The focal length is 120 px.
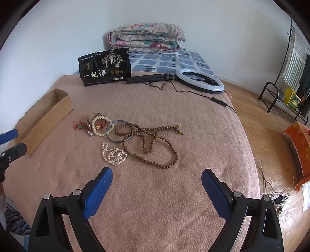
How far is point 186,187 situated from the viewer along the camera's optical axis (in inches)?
8.47

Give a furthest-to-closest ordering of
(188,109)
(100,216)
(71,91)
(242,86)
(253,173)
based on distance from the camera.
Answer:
(242,86), (71,91), (188,109), (253,173), (100,216)

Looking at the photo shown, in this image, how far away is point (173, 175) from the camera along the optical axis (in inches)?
9.10

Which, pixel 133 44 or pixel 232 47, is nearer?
pixel 133 44

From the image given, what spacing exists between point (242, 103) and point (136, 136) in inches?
54.02

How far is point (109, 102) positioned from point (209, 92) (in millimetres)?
401

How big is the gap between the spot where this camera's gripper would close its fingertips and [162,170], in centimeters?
11.6

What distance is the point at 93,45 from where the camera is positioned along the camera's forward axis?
72.5 cm

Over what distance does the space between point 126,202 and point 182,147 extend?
17.3 cm

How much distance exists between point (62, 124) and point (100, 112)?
0.460ft

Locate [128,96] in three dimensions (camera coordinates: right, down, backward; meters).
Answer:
(-0.098, -0.137, -0.402)

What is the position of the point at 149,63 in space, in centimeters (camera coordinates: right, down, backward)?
(-4.6, -48.9, -71.1)

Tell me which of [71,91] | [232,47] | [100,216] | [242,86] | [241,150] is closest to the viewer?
[100,216]

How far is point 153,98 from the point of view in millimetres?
402

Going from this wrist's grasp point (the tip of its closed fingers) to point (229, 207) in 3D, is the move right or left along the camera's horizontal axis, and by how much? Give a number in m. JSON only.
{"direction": "right", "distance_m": 0.046}

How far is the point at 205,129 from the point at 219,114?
108 mm

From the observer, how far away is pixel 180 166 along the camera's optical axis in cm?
24.6

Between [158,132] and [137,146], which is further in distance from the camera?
[158,132]

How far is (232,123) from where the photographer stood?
34.8cm

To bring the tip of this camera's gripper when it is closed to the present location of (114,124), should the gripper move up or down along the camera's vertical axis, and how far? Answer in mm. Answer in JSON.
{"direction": "up", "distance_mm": 64}

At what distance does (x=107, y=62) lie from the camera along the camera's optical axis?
1.346 feet

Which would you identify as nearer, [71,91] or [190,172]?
[190,172]

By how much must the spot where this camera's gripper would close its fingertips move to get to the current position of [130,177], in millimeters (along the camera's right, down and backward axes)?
(-51, 49, -96)

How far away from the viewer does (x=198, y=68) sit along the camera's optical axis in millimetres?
744

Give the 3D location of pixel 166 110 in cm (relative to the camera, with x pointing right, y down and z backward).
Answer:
(3.2, -7.6, -36.2)

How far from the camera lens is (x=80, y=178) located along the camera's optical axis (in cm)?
20.8

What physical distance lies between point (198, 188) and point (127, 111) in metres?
0.281
